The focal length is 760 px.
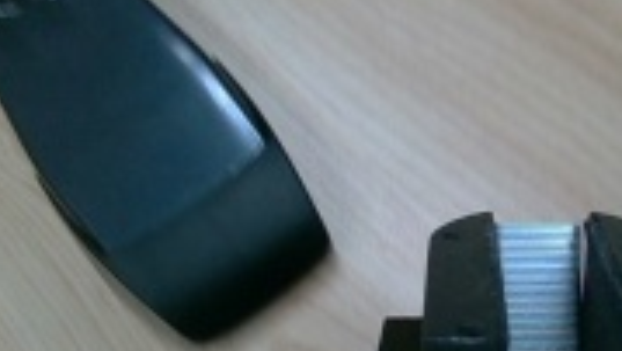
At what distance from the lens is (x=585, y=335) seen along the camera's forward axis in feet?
0.308

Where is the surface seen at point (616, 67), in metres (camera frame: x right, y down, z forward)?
(0.081, -0.029, 0.191)

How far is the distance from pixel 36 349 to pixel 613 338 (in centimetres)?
14.6

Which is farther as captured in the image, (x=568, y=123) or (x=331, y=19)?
(x=331, y=19)

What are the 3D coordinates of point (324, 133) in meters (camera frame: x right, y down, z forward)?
(0.004, -0.011, 0.199)

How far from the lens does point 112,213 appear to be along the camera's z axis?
0.181 metres

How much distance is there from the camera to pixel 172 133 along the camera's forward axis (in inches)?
7.38

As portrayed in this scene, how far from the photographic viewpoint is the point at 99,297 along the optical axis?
7.49 inches

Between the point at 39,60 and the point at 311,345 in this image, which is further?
the point at 39,60

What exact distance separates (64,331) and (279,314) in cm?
5.0

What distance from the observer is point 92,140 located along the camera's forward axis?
19.2 cm

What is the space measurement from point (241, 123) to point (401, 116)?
0.133ft

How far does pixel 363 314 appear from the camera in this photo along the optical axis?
0.575ft

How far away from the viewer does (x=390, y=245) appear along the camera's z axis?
0.596 ft

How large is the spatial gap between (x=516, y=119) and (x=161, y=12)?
95 mm

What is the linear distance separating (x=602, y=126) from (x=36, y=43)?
14.3cm

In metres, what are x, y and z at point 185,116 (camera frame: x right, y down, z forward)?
(-0.028, -0.014, 0.189)

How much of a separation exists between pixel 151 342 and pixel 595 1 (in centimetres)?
14.5

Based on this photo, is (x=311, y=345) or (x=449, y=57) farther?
(x=449, y=57)

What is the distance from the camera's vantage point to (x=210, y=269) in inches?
6.88

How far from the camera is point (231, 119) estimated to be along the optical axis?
0.187 meters
